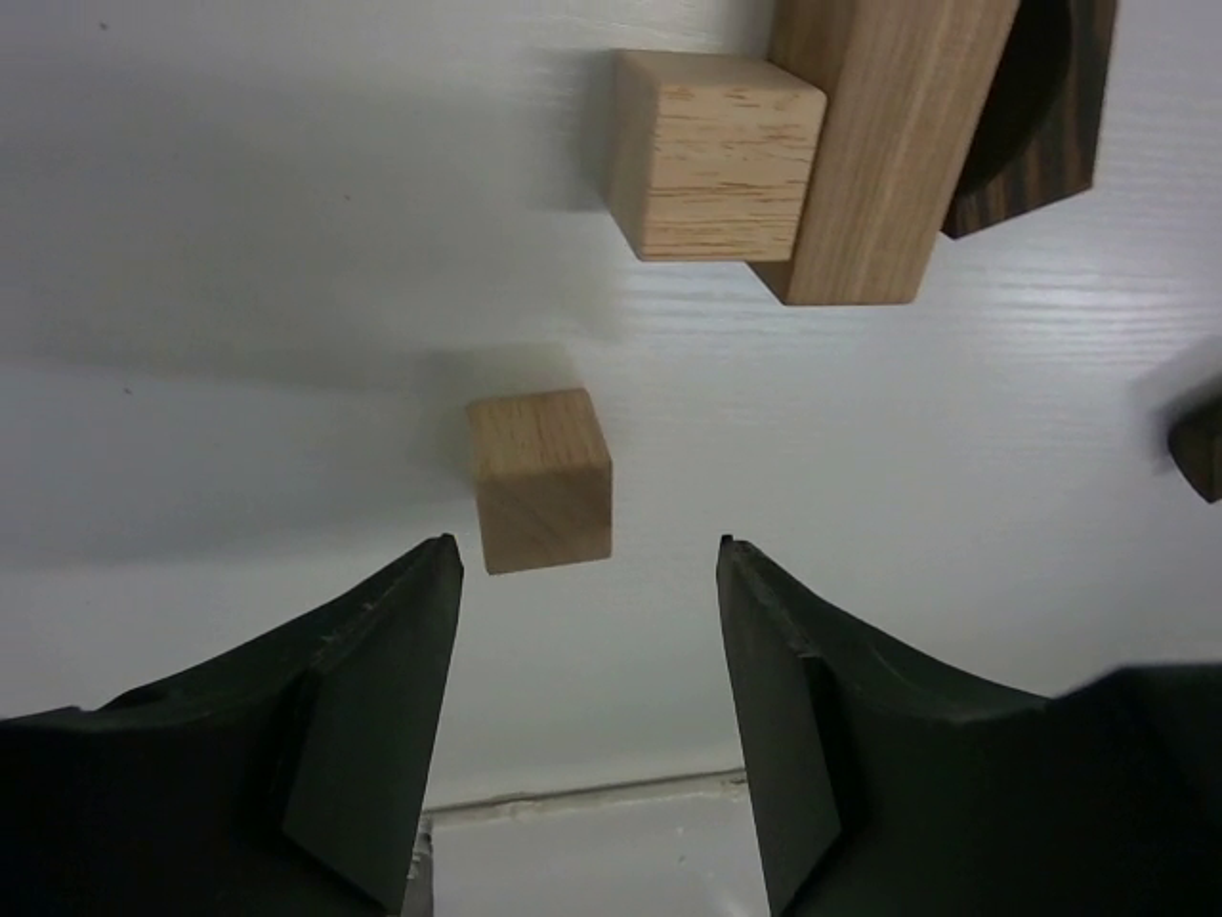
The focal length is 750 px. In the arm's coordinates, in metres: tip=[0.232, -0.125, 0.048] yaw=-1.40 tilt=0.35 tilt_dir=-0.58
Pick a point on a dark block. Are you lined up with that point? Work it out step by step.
Dark block: at (1041, 96)
Where the gripper would land: (566, 497)
Offset right in the image ≈ 0.087 m
Offset up in the image ≈ 0.077 m
Image right, in the arm's axes = (cos(yaw), sin(yaw)) = (cos(-1.40), sin(-1.40)) = (0.170, -0.985)
Image up, in the arm's axes = (-sin(yaw), cos(yaw)) = (0.985, 0.170)
Move = offset right · image right + offset up · image up = 0.087 · (0.170, -0.985) + 0.077 · (0.985, 0.170) = (0.091, -0.073) m
New position = tip + move = (0.232, -0.125) + (0.091, -0.073) = (0.323, -0.198) m
Length of the move = √(0.091² + (-0.073)²) = 0.117 m
Lined up (within 0.02 m)? 0.117 ≥ 0.02, so no
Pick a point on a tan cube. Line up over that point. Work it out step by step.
Tan cube: at (716, 153)
Where the gripper would land: (566, 497)
Offset right in the image ≈ 0.028 m
Offset up in the image ≈ 0.071 m
Image right, in the arm's axes = (cos(yaw), sin(yaw)) = (cos(-1.40), sin(-1.40)) = (0.170, -0.985)
Image up, in the arm's axes = (-sin(yaw), cos(yaw)) = (0.985, 0.170)
Move = offset right · image right + offset up · image up = 0.028 · (0.170, -0.985) + 0.071 · (0.985, 0.170) = (0.075, -0.016) m
New position = tip + move = (0.232, -0.125) + (0.075, -0.016) = (0.307, -0.141) m
Length of the move = √(0.075² + (-0.016)²) = 0.077 m
Lined up before moving (within 0.02 m)? 0.077 ≥ 0.02, so no
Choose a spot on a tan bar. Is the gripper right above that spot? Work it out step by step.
Tan bar: at (890, 144)
Where the gripper would land: (566, 497)
Offset right in the image ≈ 0.059 m
Offset up in the image ≈ 0.071 m
Image right, in the arm's axes = (cos(yaw), sin(yaw)) = (cos(-1.40), sin(-1.40)) = (0.170, -0.985)
Image up, in the arm's axes = (-sin(yaw), cos(yaw)) = (0.985, 0.170)
Move = offset right · image right + offset up · image up = 0.059 · (0.170, -0.985) + 0.071 · (0.985, 0.170) = (0.080, -0.046) m
New position = tip + move = (0.232, -0.125) + (0.080, -0.046) = (0.312, -0.171) m
Length of the move = √(0.080² + (-0.046)²) = 0.092 m
Lined up (within 0.02 m)? 0.092 ≥ 0.02, so no
